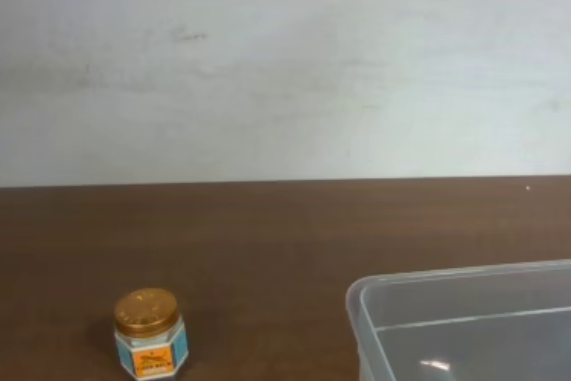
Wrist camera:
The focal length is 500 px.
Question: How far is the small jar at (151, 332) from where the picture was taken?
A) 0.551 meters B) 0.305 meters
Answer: B) 0.305 meters

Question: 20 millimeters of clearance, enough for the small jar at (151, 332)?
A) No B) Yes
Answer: A) No

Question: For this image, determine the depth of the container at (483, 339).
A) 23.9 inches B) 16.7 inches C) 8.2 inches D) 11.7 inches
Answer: D) 11.7 inches

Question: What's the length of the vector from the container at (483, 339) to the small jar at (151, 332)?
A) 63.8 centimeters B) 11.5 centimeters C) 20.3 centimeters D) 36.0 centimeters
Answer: C) 20.3 centimeters

